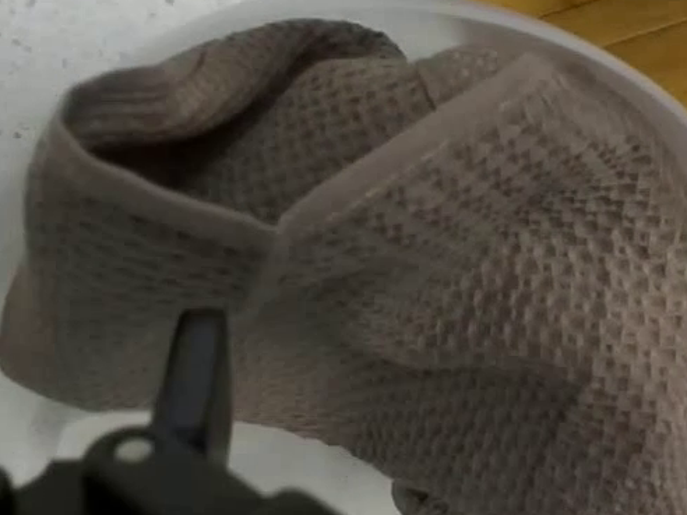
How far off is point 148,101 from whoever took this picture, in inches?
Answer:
6.9 in
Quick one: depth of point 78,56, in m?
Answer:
0.284 m
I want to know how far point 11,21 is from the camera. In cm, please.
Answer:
27.7 cm
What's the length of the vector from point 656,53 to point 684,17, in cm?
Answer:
5.2 cm
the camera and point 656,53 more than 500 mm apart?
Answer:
yes
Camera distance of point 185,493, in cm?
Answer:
10.3 cm
